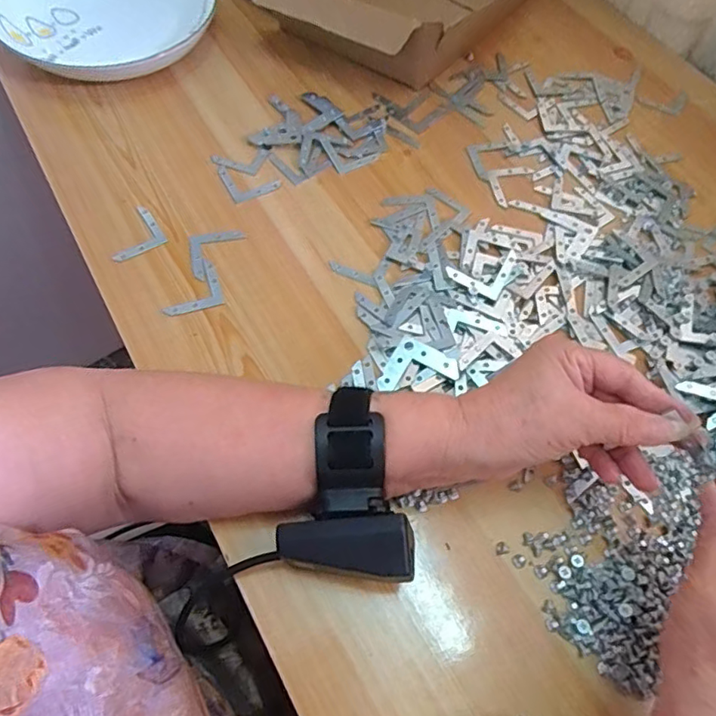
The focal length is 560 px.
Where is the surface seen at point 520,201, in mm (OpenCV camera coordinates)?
(135, -130, 461)

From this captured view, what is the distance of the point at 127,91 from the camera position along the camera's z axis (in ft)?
1.640

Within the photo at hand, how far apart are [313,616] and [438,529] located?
0.086 meters

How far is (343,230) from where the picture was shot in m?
0.437

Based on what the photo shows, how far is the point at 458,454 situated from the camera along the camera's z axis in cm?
27.9

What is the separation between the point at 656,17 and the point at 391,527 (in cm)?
61.9

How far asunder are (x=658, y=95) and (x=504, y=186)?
0.716 feet

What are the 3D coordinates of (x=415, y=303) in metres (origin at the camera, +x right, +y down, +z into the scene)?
(0.041, -0.040, 0.401)

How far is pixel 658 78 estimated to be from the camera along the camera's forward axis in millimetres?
563

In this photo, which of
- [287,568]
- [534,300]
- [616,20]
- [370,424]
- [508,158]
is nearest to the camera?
[370,424]

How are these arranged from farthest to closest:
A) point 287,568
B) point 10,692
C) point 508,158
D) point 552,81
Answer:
point 552,81
point 508,158
point 287,568
point 10,692

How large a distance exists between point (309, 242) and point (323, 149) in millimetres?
108

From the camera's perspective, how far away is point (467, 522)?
333 millimetres

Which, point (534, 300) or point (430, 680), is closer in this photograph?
point (430, 680)

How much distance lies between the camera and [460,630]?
0.304 m

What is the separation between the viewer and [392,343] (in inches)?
15.13

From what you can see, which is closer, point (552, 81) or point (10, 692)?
point (10, 692)

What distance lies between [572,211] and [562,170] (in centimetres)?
5.0

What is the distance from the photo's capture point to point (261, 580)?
1.030 ft

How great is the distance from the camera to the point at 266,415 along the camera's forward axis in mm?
291

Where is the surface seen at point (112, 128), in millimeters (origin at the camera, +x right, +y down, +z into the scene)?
(-213, -200, 483)

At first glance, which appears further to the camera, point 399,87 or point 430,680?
point 399,87

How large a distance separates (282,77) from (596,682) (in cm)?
53.4
